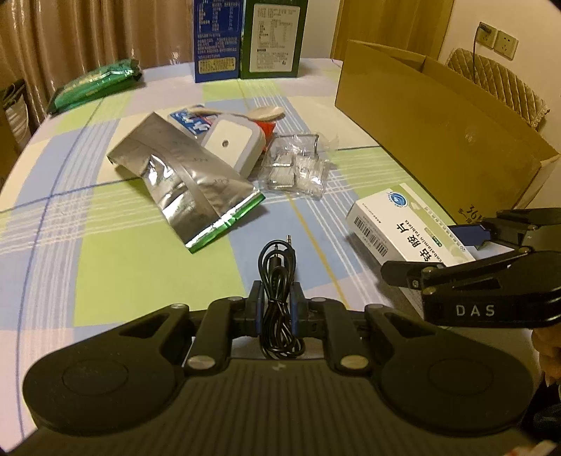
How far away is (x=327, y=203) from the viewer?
10.46 inches

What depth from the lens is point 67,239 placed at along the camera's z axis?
20.1 cm

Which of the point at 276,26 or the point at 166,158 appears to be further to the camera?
the point at 276,26

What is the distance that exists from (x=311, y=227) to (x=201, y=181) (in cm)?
10.9

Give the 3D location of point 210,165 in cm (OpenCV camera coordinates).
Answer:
(-6.4, -5.4, 23.0)

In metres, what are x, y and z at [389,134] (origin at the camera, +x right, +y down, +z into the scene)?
(0.153, -0.127, 0.330)

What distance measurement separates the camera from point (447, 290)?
122mm

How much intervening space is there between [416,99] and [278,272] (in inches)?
10.50

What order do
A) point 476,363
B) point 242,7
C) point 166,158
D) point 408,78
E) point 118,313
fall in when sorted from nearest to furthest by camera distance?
point 476,363
point 118,313
point 166,158
point 408,78
point 242,7

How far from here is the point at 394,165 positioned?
1.076 ft

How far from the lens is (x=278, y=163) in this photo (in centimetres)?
29.2

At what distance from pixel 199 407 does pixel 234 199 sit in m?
0.191

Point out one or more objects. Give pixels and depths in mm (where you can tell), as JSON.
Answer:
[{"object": "table", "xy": [105, 225], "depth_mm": 219}, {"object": "clear plastic packet", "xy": [297, 168]}, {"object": "coiled black cable", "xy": [277, 267]}, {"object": "silver foil pouch", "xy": [182, 175], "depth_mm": 215}]

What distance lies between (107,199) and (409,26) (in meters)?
0.976

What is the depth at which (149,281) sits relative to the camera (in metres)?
0.190

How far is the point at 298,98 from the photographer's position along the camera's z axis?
0.432 m

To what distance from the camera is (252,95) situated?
421 mm

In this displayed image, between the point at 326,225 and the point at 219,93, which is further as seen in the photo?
the point at 219,93
